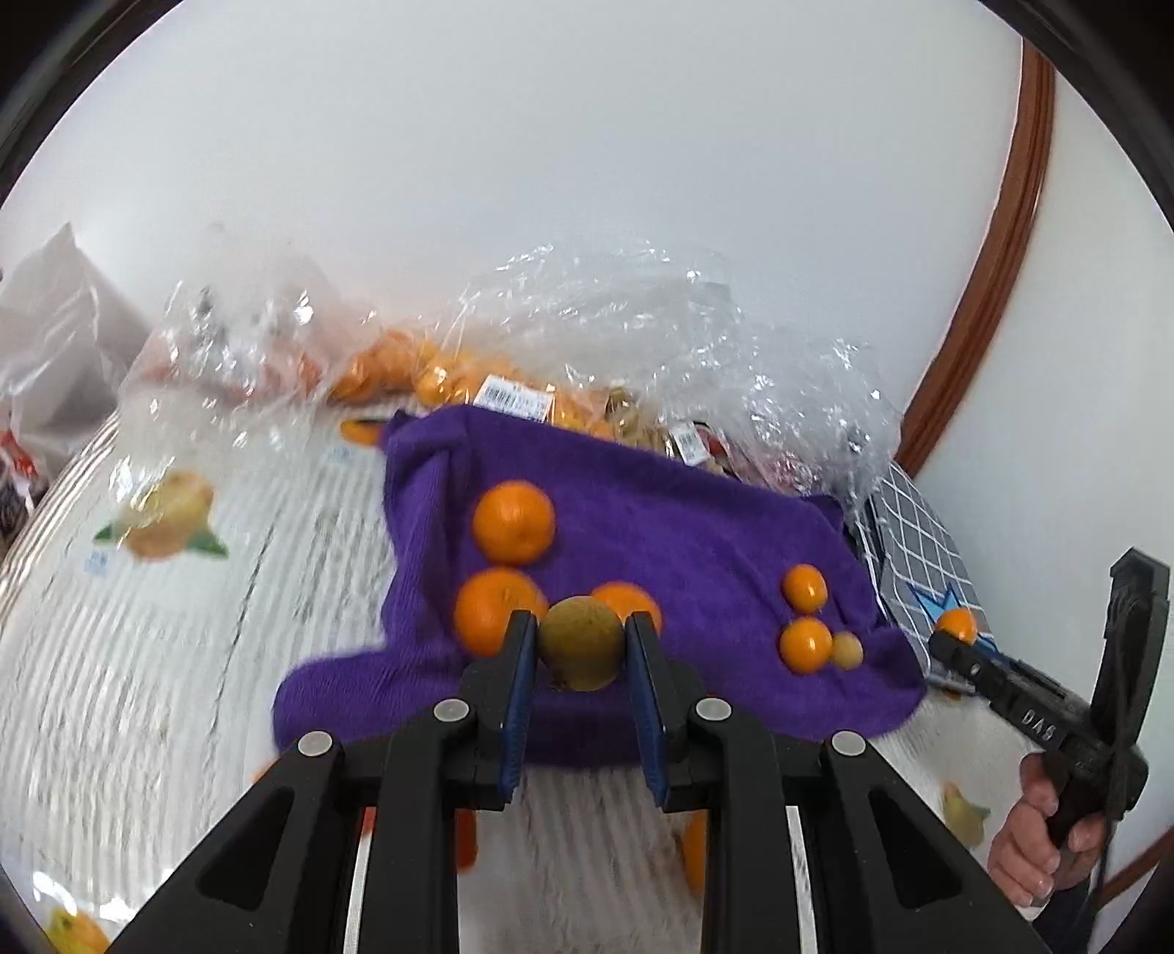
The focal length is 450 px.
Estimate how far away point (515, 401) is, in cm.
34.2
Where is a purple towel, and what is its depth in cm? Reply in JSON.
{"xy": [711, 544], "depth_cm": 32.5}
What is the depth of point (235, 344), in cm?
21.1
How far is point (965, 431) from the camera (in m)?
0.524
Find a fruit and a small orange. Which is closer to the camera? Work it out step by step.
Fruit: at (491, 594), depth ≈ 18.0 cm
Small orange: at (805, 643), depth ≈ 24.0 cm
Depths: 18.0 < 24.0
Closer: fruit
